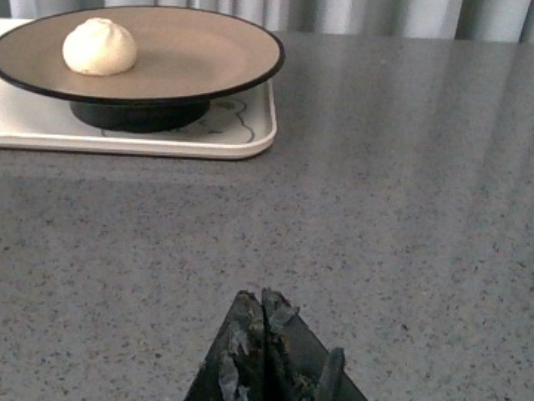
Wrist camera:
Give the horizontal direction the cream-white bun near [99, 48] has to move in to be centred in the image.
A: right
B: left
A
Is the width of the cream-white bun greater than 0.029 metres?
A: Yes
B: No
A
